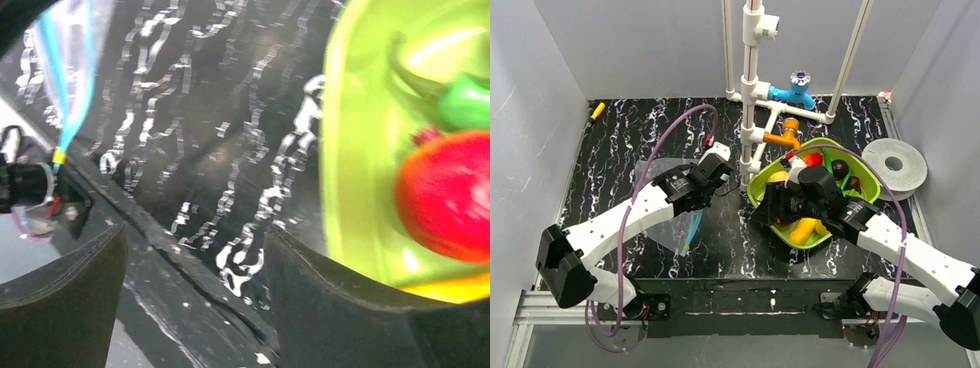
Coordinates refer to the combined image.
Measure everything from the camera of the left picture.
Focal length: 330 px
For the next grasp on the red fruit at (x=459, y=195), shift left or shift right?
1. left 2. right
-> 2
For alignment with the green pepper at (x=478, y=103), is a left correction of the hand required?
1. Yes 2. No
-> 2
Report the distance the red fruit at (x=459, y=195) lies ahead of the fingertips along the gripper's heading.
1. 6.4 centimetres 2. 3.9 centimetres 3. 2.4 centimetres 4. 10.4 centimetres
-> 3
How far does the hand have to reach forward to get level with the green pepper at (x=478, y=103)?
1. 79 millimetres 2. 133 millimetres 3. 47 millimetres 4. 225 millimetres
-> 1
